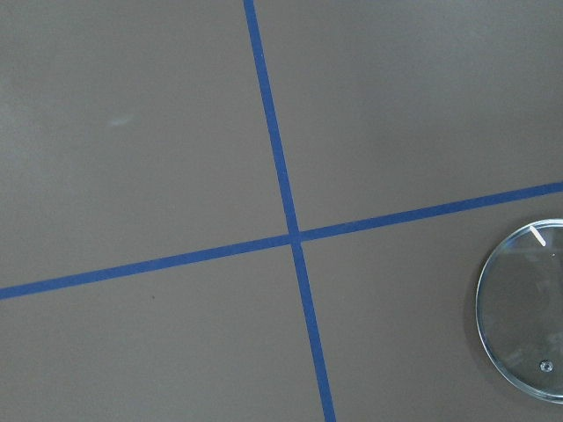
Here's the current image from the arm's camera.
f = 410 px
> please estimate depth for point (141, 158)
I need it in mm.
394mm.
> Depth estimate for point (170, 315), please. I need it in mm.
383mm.
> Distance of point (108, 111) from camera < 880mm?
Yes.
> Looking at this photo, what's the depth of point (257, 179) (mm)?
396mm.
